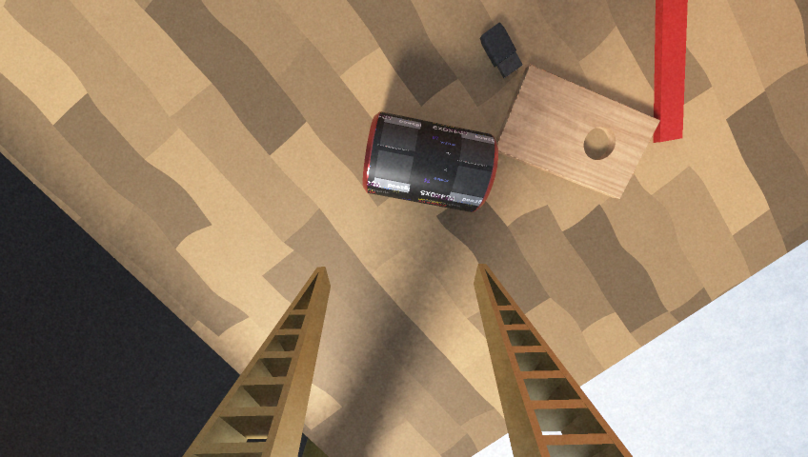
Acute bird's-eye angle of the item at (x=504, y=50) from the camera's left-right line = 56°
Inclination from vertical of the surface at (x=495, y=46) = 88°
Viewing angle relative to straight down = 12°
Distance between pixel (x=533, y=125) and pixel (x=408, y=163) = 149 millimeters
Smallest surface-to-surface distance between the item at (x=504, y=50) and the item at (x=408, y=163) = 65 millimeters
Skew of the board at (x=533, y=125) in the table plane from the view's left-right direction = 20°
